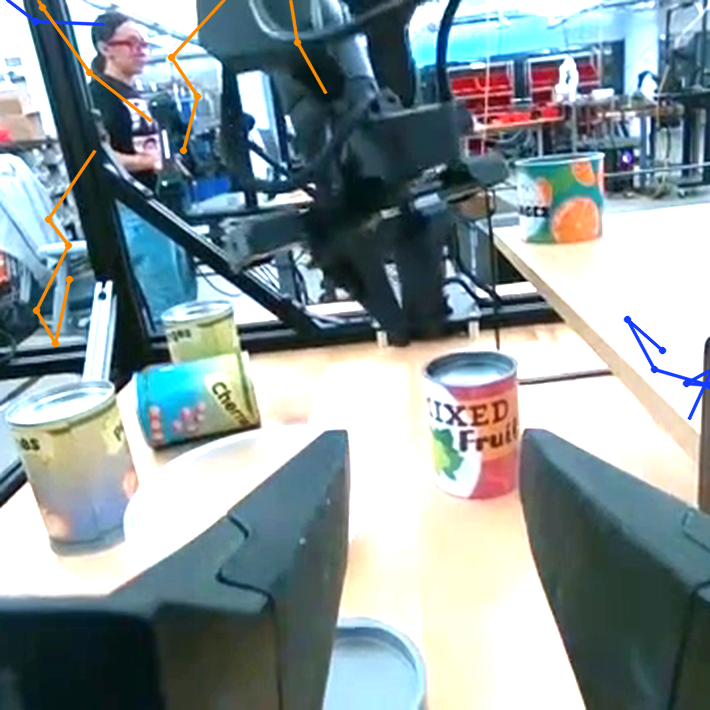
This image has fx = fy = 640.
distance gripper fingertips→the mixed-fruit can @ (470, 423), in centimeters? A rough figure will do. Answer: It's 31 cm.
